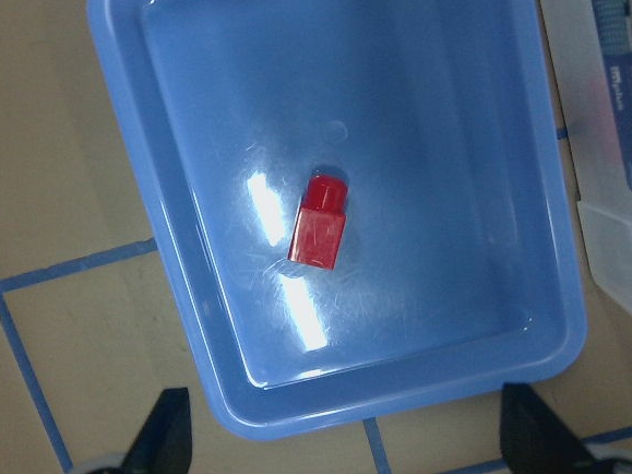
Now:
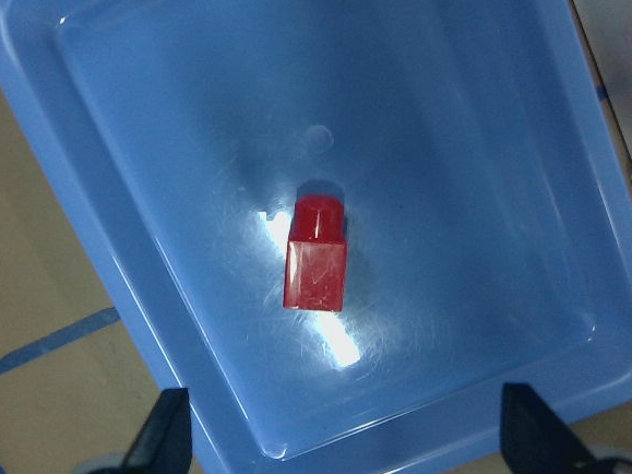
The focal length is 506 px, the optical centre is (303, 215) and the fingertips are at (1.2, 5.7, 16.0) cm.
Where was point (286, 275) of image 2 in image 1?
[294, 234]
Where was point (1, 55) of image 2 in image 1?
[101, 23]
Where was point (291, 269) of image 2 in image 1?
[298, 230]
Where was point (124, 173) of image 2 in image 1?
[176, 133]
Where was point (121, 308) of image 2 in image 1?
[160, 241]
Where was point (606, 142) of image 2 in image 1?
[558, 172]
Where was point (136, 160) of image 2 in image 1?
[188, 124]
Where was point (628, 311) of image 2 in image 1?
[556, 311]
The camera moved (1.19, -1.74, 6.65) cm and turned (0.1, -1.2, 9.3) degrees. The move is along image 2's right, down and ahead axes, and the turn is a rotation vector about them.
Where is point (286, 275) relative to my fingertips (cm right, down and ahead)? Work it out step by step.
Match in image 1: (294, 234)
Lens distortion: small
With the camera's turn undone = (294, 234) rotated by (-0.1, 1.2, -9.3) degrees = (308, 235)
Shift in y = 235 - 275 = -40 px
Pixels from centre = 235 - 215 = 20 px
Depth = (focal length · move down - pixels from centre · move ahead) / shift = (506 · (-1.74) - 20 · 6.65) / (-40) = (-880.44 - 133) / (-40) = -1013.44 / (-40) = 25.3 cm
Right of the camera = (x - centre x) · depth / focal length = (286 - 303) · 25.3 / 506 = -0.9 cm
Down from the camera = (y - centre y) · depth / focal length = (275 - 215) · 25.3 / 506 = 3.0 cm
Offset = (right, down, depth) - fingertips = (-0.9, 3.0, 25.3) - (1.2, 5.7, 16.0) = (-2.1, -2.7, 9.3) cm
Would the fingertips close on that exact spot? no
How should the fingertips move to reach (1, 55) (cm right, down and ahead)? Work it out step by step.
Match in image 1: (101, 23)
Lens distortion: small
With the camera's turn undone = (101, 23) rotated by (-0.1, 1.2, -9.3) degrees = (85, 60)
Shift in x = 85 - 1 = 84 px
Pixels from centre = 85 - 303 = -218 px
Depth = (focal length · move right - pixels from centre · move ahead) / shift = (506 · 1.19 - (-218) · 6.65) / 84 = (602.14 - (-1449.7)) / 84 = 2051.84 / 84 = 24.4 cm
Right of the camera = (x - centre x) · depth / focal length = (1 - 303) · 24.4 / 506 = -14.6 cm
Down from the camera = (y - centre y) · depth / focal length = (55 - 215) · 24.4 / 506 = -7.7 cm
Offset = (right, down, depth) - fingertips = (-14.6, -7.7, 24.4) - (1.2, 5.7, 16.0) = (-15.8, -13.4, 8.4) cm
Would the fingertips close on that exact spot? no
